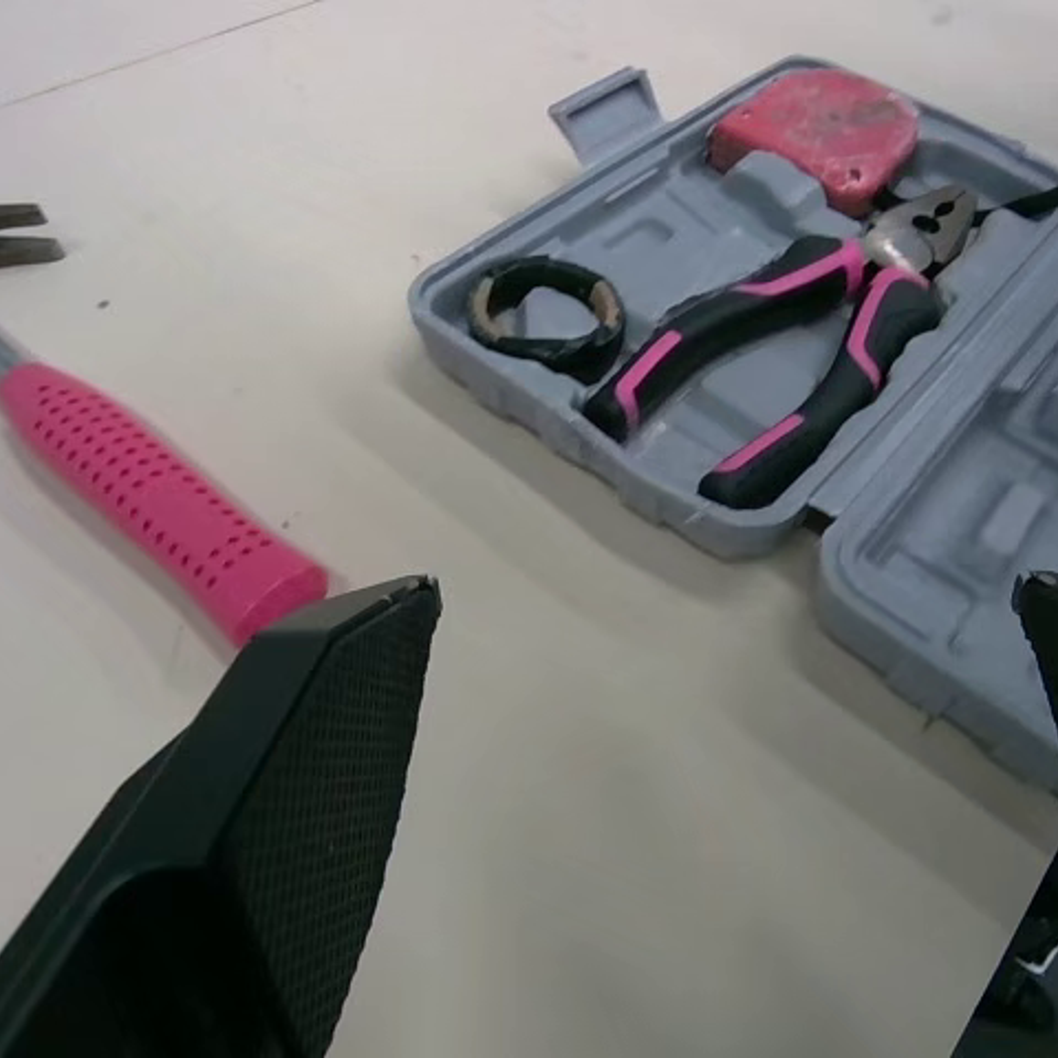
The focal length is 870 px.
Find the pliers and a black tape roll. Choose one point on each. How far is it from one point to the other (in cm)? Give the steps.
Pliers: at (889, 265), depth ≈ 25.9 cm
Black tape roll: at (585, 358), depth ≈ 22.9 cm
Gap in the image plane ≈ 9.5 cm
Depth gap = 25.9 - 22.9 = 3.0 cm
Straight-line distance = sqrt(gap in the image plane^2 + depth gap^2) = sqrt(9.5^2 + 3.0^2) = 10.0 cm
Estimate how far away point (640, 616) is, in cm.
20.7
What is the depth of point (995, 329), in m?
0.247
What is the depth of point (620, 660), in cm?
20.0
